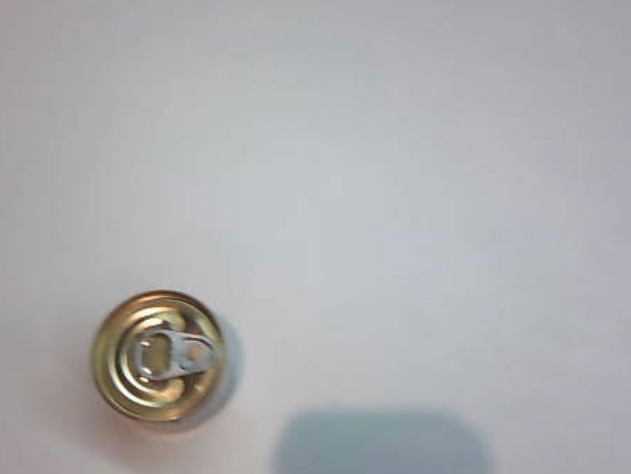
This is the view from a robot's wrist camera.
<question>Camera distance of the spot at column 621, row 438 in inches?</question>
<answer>11.3 inches.</answer>
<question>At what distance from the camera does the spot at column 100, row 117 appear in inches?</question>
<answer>14.0 inches.</answer>
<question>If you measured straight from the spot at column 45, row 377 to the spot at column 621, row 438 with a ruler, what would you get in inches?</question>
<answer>10.3 inches.</answer>
